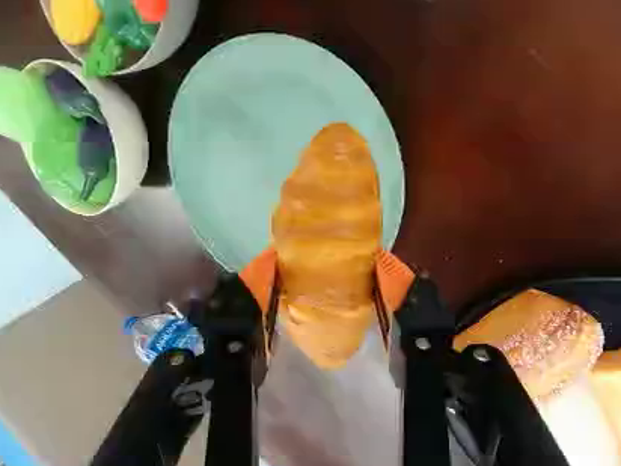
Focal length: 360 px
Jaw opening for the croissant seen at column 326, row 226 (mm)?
48 millimeters
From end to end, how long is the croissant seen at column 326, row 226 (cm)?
12.6 centimeters
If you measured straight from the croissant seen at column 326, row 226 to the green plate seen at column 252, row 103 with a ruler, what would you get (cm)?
21.4 centimeters
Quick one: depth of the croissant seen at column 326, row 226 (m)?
0.163 meters
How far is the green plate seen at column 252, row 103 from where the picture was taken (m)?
0.337 meters
